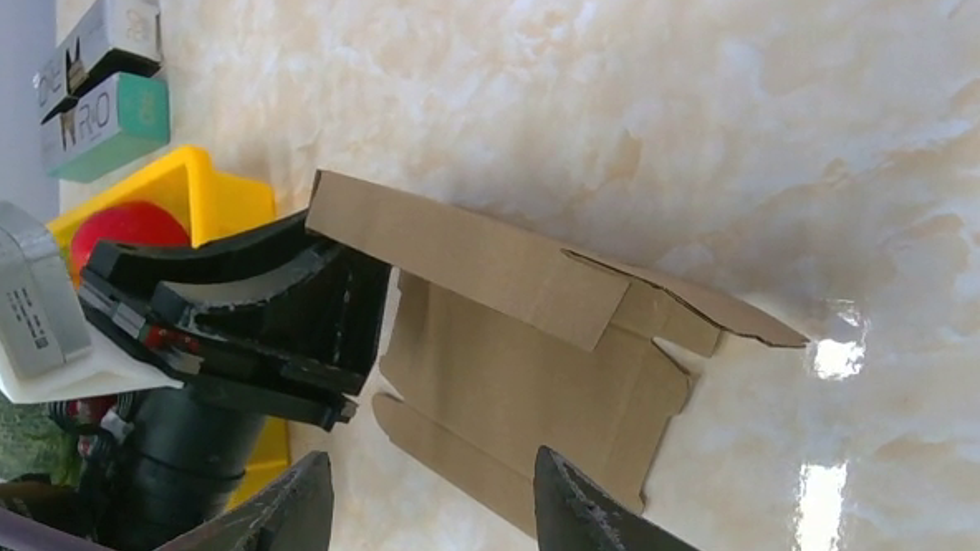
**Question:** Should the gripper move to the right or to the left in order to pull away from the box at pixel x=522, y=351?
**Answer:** left

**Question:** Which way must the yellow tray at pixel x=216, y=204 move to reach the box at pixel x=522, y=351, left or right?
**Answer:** right

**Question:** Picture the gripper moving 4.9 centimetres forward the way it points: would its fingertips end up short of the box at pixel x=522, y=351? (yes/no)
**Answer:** yes

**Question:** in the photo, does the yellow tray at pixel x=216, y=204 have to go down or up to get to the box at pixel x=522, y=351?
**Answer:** down

